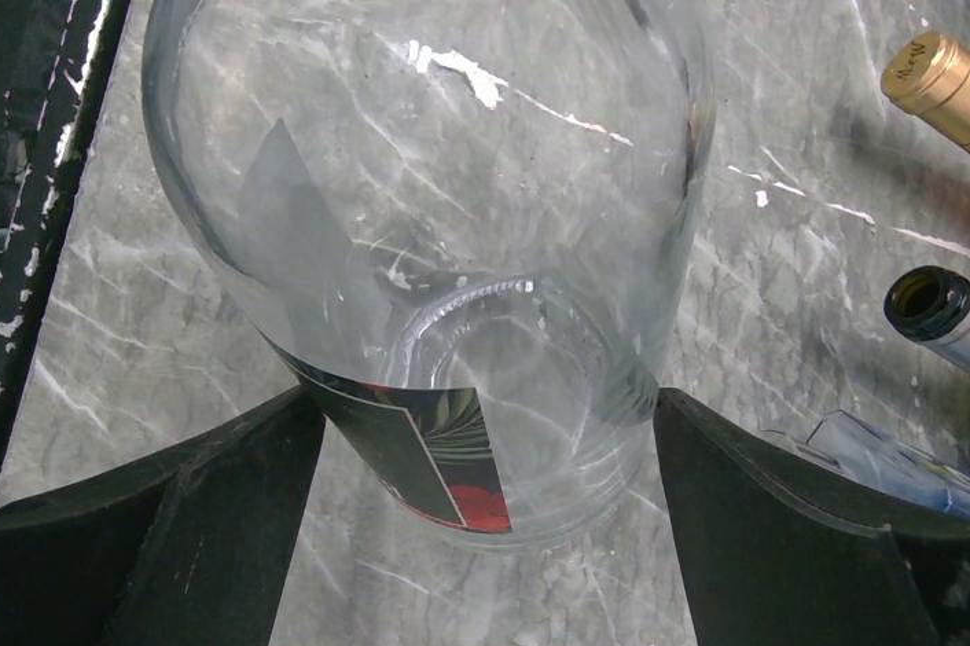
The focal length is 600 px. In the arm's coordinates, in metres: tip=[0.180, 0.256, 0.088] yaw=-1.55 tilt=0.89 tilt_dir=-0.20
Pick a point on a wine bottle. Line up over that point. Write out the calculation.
Wine bottle: pixel (944, 315)
Where the gripper would land: (439, 374)
Error right in the picture ≈ 0.177 m
Error up in the picture ≈ 0.022 m
Picture right, in the arm's axes = (cos(yaw), sin(yaw)) = (cos(-1.55), sin(-1.55)) = (0.021, -1.000)
Picture up, in the arm's axes = (-sin(yaw), cos(yaw)) = (1.000, 0.021)
Move = error right × picture right + error up × picture up = 0.177 × (0.021, -1.000) + 0.022 × (1.000, 0.021) = (0.026, -0.177) m
Goal = tip + move = (0.180, 0.256) + (0.026, -0.177) = (0.206, 0.079) m
Distance to move = √(0.026² + (-0.177)²) = 0.179 m
Lined up before moving (within 0.02 m)? 0.179 ≥ 0.02, so no
